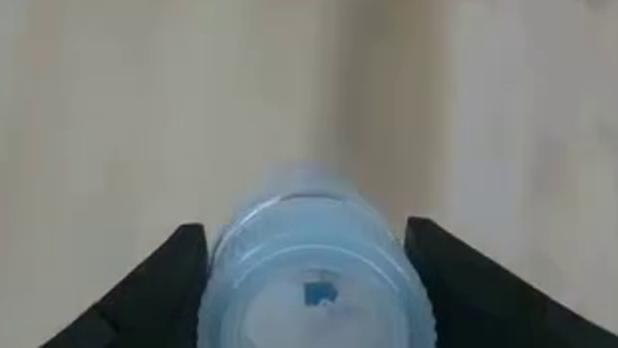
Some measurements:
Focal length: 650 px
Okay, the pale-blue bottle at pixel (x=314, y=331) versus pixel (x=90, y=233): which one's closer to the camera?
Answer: The pale-blue bottle at pixel (x=314, y=331)
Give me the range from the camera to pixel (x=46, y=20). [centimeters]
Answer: 25.7 centimeters
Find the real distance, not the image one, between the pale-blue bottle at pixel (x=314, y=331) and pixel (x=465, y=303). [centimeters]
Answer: 1.9 centimeters
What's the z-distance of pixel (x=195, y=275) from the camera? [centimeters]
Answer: 8.6 centimeters
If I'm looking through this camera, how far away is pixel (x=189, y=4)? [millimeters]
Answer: 281 millimeters
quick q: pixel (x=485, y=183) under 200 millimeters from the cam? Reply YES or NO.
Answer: NO
